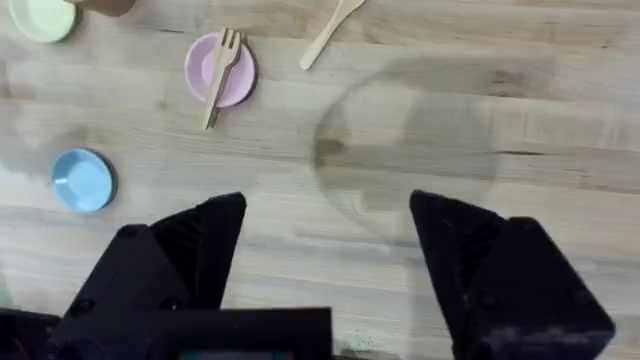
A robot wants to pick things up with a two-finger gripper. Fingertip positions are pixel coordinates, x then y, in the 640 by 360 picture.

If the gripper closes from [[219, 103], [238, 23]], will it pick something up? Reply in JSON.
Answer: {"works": false, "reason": "finger_hits_object"}

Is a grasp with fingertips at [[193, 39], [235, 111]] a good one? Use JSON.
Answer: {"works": true}

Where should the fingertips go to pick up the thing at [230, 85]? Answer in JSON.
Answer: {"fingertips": [[183, 75], [260, 81]]}

